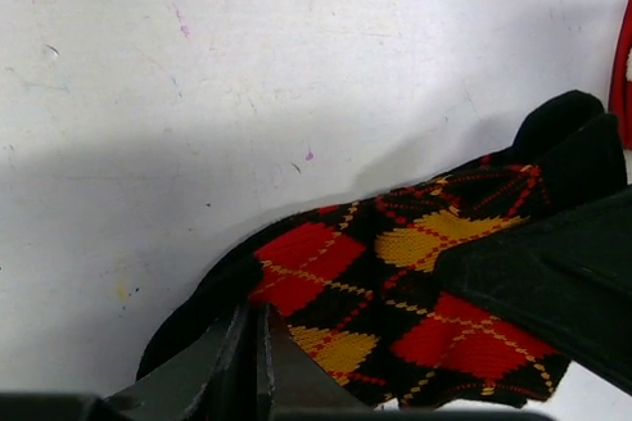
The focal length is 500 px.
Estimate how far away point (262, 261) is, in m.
0.143
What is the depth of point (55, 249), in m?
0.126
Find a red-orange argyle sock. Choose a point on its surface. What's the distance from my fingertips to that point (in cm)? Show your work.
Where the fingertips would meet: at (251, 312), depth ≈ 14.9 cm
Red-orange argyle sock: at (346, 271), depth ≈ 15.8 cm
Ahead = object depth - fingertip depth = 15.8 - 14.9 = 0.9 cm
Right of the fingertips ≈ 2.9 cm
Down from the fingertips ≈ -1.2 cm
Straight-line distance = sqrt(ahead^2 + right^2 + down^2) = sqrt(0.9^2 + 2.9^2 + (-1.2)^2) = 3.3 cm
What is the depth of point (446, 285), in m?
0.168
